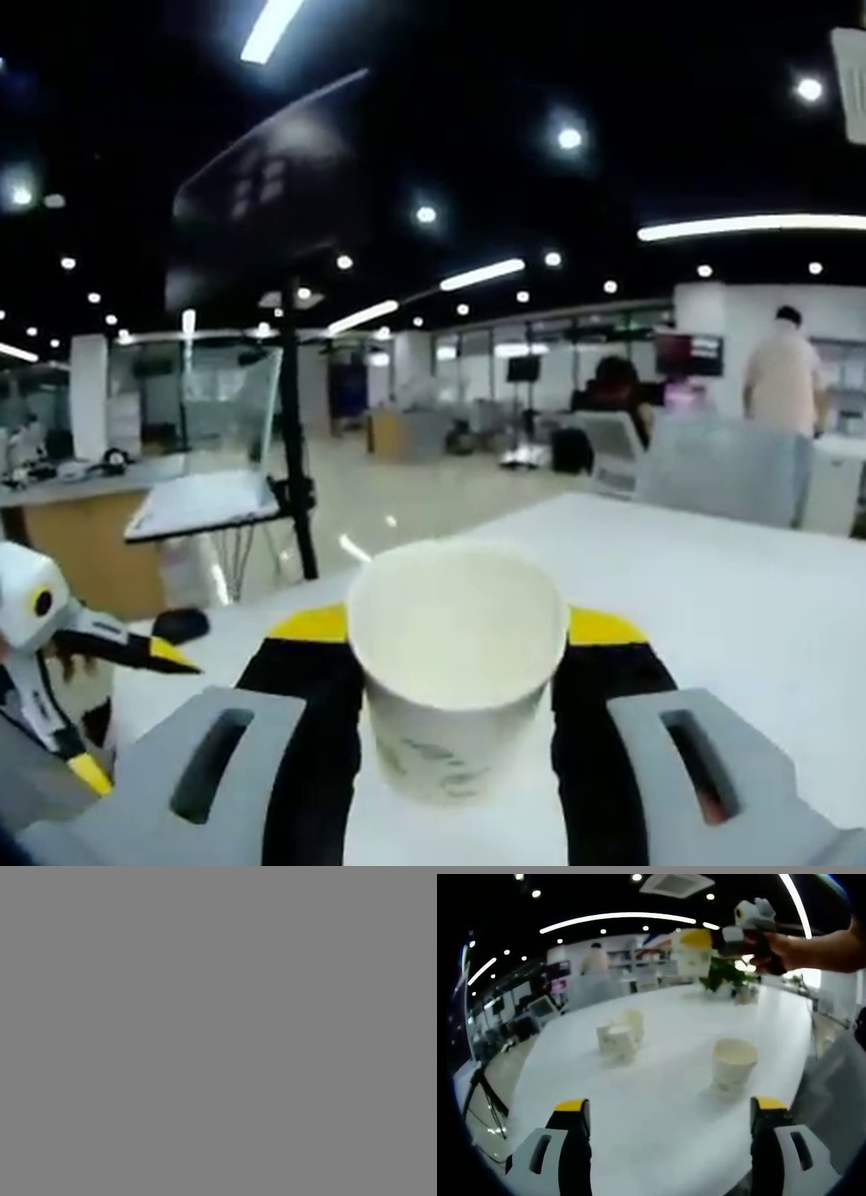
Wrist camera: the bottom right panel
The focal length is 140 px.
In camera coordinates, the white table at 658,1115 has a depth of 21.0 cm.
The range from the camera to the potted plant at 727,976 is 70.3 cm.
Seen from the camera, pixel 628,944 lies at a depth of 433.7 cm.
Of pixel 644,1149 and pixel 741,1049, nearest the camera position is pixel 644,1149.
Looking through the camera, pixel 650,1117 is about 20.7 cm away.
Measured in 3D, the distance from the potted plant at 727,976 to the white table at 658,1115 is 77.7 cm.
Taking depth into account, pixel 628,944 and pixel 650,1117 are 567.6 cm apart.
